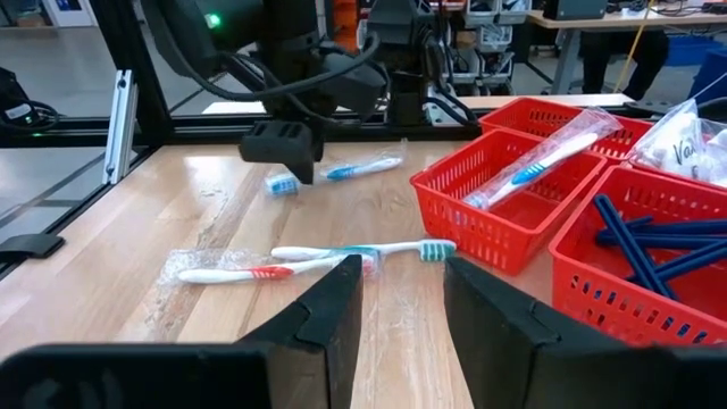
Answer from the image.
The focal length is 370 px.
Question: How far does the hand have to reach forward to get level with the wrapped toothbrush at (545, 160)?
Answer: around 23.5 centimeters

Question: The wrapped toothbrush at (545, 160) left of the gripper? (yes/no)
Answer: no

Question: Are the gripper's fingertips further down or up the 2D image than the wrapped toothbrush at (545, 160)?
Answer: down

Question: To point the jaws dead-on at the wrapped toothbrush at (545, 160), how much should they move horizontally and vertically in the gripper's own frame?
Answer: 15.5 centimeters to the right and 2.4 centimeters down

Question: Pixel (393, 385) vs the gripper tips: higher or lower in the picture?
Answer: lower

